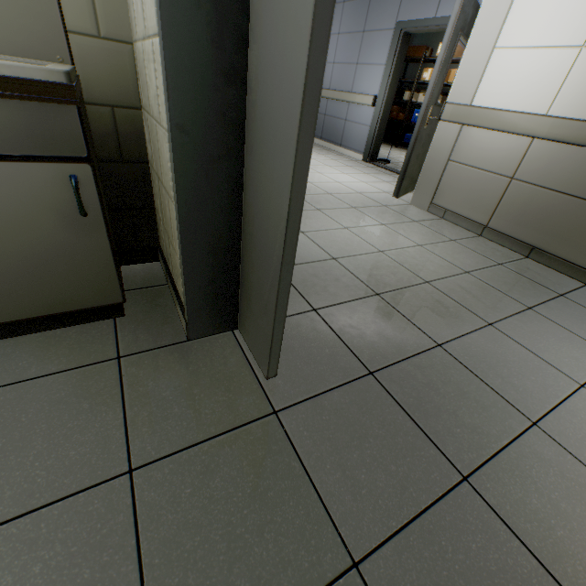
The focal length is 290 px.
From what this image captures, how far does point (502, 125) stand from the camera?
282 cm

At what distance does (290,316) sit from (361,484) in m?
0.87

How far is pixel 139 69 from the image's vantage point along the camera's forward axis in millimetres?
1306

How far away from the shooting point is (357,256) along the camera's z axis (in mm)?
2369

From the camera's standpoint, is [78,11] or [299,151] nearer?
[299,151]

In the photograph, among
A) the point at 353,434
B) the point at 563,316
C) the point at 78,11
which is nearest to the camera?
the point at 353,434

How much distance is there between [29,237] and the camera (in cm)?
106

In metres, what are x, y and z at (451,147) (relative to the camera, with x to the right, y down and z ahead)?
(1.78, -1.63, 3.29)

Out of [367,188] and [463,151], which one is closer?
[463,151]

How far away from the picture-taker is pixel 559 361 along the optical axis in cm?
163

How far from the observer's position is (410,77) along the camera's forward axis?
890cm

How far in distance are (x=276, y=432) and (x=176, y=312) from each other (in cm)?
83

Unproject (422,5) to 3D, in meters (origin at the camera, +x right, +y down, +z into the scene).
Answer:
(2.01, -4.46, 4.54)

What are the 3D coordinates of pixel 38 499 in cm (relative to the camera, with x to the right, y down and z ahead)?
(-71, 58, 82)

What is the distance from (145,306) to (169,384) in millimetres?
545

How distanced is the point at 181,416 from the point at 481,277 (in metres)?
2.38

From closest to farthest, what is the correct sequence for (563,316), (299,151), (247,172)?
(299,151)
(247,172)
(563,316)

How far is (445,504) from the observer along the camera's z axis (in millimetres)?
954

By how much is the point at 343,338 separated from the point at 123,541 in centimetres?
113

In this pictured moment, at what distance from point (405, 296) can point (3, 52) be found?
2.28 m

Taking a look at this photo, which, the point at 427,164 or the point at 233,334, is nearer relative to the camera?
the point at 233,334

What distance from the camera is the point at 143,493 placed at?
0.87 metres

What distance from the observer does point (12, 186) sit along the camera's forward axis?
0.96 m
